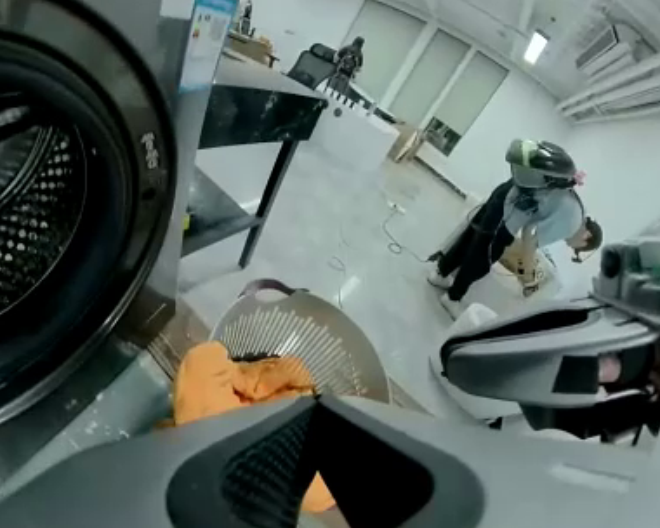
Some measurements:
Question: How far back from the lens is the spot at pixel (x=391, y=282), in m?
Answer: Close to 1.771 meters.

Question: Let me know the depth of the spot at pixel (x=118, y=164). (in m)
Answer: Estimated at 0.224 meters.

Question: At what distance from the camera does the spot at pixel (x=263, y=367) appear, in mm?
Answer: Maybe 571 millimeters.

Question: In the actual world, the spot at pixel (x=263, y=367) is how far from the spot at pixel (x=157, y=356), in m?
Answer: Somewhere around 0.277 meters.

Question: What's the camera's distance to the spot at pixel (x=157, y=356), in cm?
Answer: Around 55.6 centimeters.

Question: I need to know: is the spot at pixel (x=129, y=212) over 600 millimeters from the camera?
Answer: nope

